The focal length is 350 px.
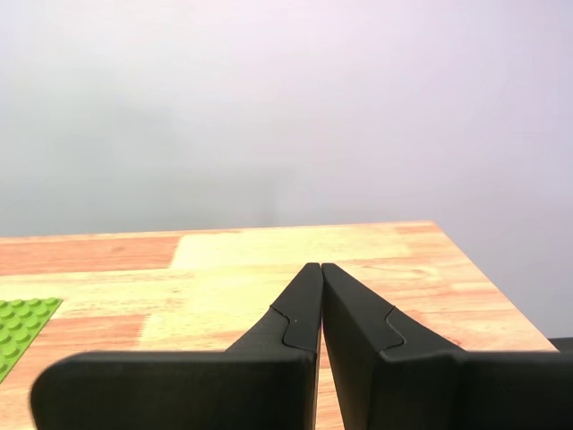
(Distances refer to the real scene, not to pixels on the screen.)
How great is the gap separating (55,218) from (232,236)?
32.23 inches

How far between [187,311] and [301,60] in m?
0.746

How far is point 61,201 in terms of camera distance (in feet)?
3.303

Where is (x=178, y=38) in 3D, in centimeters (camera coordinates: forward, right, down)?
(85.7, -27.8, -43.0)

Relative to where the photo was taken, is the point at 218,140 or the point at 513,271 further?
the point at 513,271

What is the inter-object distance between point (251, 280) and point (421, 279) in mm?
191

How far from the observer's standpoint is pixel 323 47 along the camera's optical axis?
88.9 cm

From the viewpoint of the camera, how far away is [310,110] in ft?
3.132

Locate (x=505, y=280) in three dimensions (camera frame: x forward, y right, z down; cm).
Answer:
(125.6, 76.3, 23.6)

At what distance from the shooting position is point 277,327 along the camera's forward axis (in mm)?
65

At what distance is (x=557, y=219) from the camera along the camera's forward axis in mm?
1157

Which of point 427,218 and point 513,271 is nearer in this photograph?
point 427,218

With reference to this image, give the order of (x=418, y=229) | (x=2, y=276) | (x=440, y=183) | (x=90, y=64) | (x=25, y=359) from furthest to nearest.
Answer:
(x=440, y=183) > (x=90, y=64) > (x=418, y=229) > (x=2, y=276) > (x=25, y=359)

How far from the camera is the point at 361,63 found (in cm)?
91.2

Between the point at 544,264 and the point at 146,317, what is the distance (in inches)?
53.89

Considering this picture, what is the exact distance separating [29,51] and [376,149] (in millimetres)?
914

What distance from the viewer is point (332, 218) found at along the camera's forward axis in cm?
110.3

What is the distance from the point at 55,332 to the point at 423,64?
965 mm

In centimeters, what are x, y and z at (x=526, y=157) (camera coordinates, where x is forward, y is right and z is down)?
(105.5, 70.7, -17.4)

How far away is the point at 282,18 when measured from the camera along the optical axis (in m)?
0.855

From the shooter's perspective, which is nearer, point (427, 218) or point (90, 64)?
point (90, 64)

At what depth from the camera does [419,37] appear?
893mm

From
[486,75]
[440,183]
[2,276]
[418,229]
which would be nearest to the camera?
[2,276]
